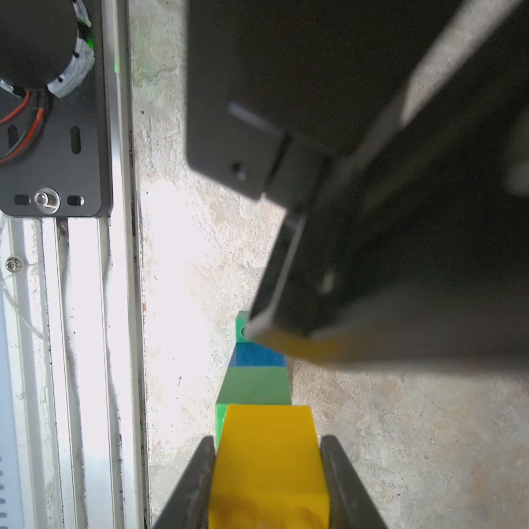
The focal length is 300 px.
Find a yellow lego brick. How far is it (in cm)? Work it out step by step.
Pixel: (270, 487)
Edges: (214, 466), (322, 466)
Size in the image = 322 − 214 = 108 px
Physical size ≈ 2.9 cm
Distance from the camera = focal length × physical size / size in the image = 300 × 2.9 / 108 = 8.1 cm
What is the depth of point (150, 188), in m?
0.204
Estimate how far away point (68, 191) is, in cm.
19.2
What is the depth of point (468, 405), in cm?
21.9
